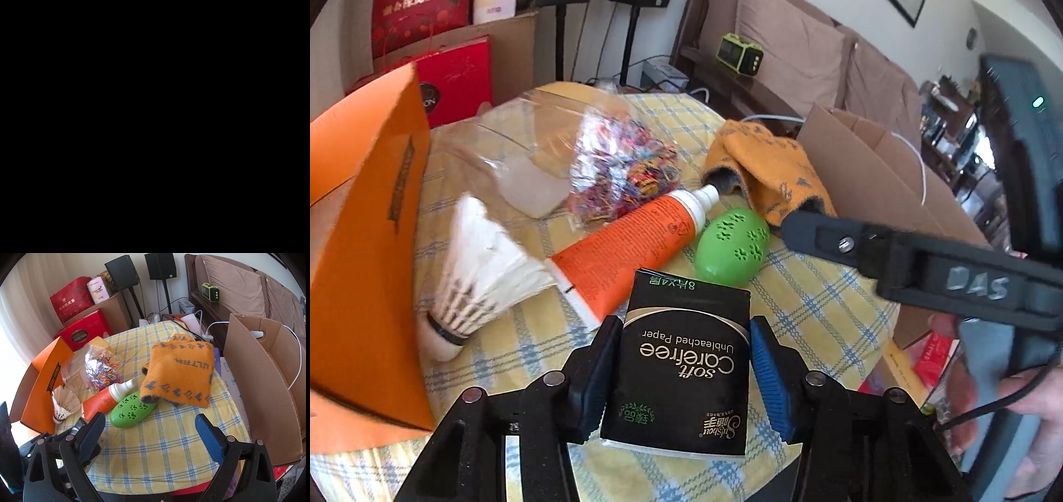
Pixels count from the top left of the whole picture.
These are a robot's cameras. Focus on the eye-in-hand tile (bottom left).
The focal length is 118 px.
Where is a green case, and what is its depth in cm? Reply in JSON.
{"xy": [132, 411], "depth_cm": 15.8}
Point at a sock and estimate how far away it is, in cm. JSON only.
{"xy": [181, 372], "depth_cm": 15.4}
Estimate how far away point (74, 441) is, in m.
0.06
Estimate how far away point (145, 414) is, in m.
0.16
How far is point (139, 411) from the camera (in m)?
0.16
